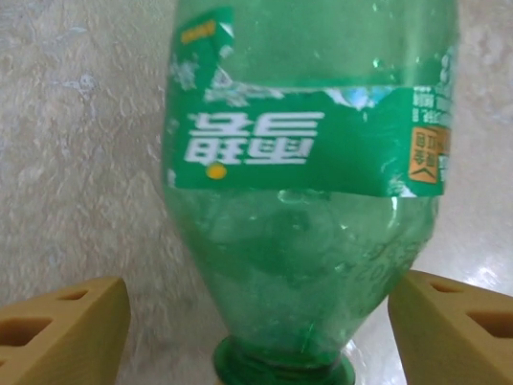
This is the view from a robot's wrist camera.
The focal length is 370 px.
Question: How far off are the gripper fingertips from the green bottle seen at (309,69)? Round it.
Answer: 2 in

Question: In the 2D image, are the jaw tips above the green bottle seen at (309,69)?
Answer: no

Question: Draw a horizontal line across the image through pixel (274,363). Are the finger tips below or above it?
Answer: above

